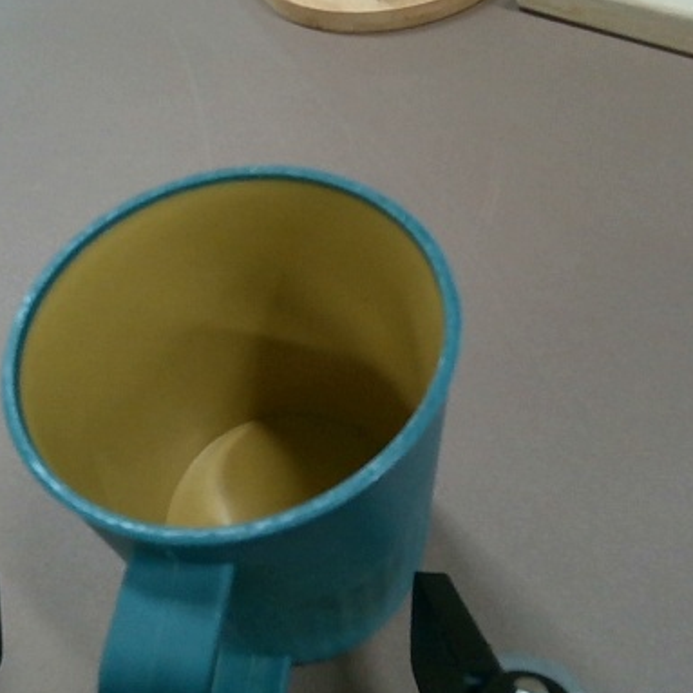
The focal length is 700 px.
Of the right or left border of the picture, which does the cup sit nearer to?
Left.
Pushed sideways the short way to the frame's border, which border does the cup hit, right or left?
Left.
